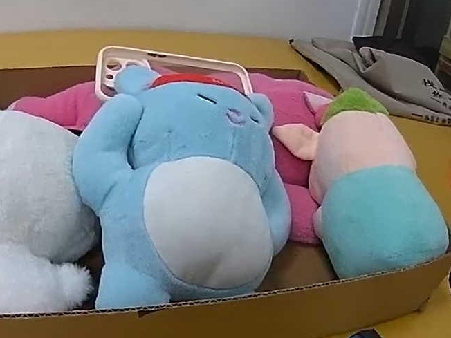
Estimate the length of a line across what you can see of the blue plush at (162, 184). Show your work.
Physical size ≈ 14.3 cm
Opposite edges: (81, 198), (274, 165)
Size in pixels = sqrt((274 - 81)^2 + (198 - 165)^2) = 196 px
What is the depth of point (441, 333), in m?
0.321
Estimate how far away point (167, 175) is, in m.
0.270
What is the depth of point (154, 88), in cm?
31.6
